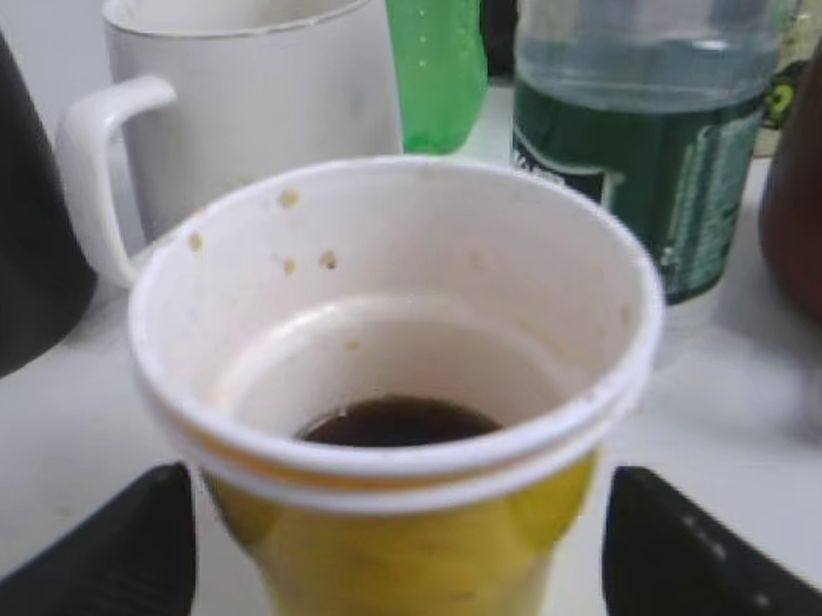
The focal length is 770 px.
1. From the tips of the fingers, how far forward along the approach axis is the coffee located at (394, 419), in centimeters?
2.8 cm more.
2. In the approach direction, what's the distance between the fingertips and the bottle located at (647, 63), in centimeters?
Around 7.1 cm to go.
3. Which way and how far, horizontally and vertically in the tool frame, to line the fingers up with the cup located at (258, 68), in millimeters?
To center the cup located at (258, 68) on the tool axis, the gripper moves 34 mm left and 64 mm up.
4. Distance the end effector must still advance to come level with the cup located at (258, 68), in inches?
Still 4.3 in.
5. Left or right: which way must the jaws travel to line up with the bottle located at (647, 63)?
The bottle located at (647, 63)? right.
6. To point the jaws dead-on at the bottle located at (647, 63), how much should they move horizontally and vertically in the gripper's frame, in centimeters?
Move the gripper 5.3 cm right and 6.7 cm up.
